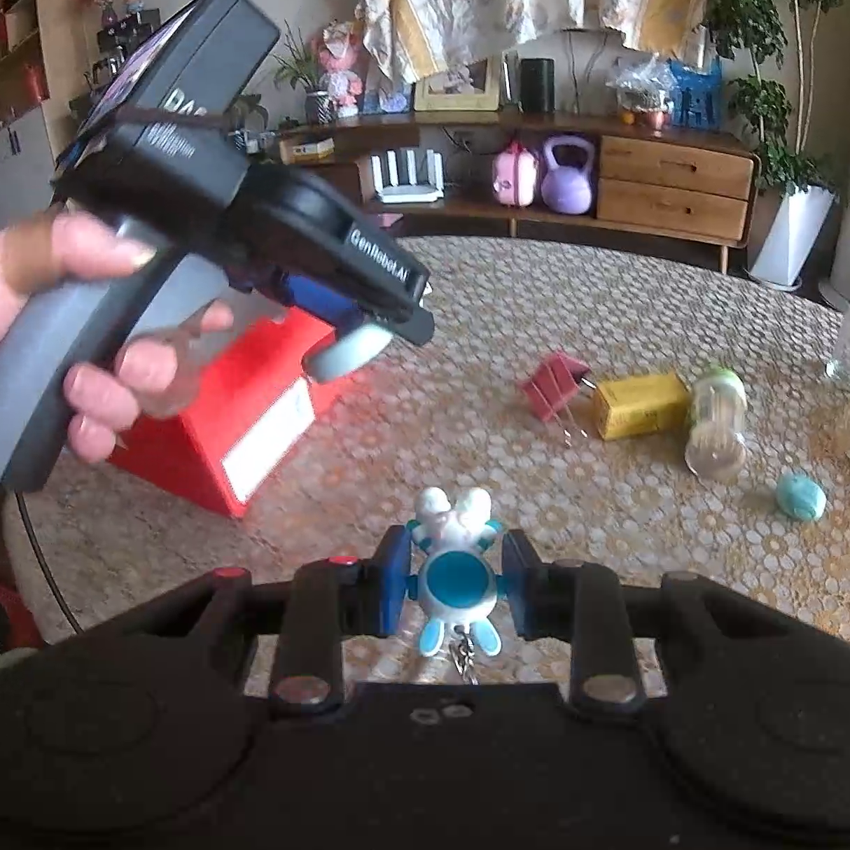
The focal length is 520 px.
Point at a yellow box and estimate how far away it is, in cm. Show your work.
Position in the image: (634, 405)
Edge pixels: (637, 376), (647, 433)
Apparent size = √((647 - 637)² + (433 - 376)²) = 58 px
Actual size ≈ 4.4 cm
Depth = focal length · actual size / apparent size = 520 · 4.4 / 58 = 39.4 cm
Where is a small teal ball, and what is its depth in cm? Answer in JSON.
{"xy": [802, 497], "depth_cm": 29.7}
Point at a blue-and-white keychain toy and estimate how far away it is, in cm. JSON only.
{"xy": [455, 586], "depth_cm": 12.8}
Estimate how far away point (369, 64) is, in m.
1.686
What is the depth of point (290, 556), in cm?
31.3
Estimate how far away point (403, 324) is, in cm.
25.5
